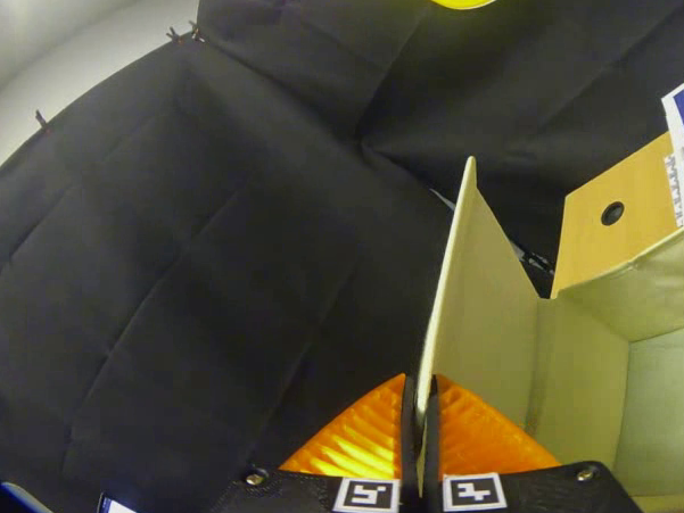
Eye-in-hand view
> I'm trying to figure out if the point at (674,100) or the point at (405,353) is closer to the camera. Which?
A: the point at (405,353)
B: the point at (674,100)
B
> Find the depth of the point at (446,221).
A: 2.720 metres
B: 1.362 metres
C: 1.925 metres
D: 0.964 metres
D
> Which is the more distant of the point at (659,377) and the point at (354,108)?
A: the point at (354,108)
B: the point at (659,377)
A
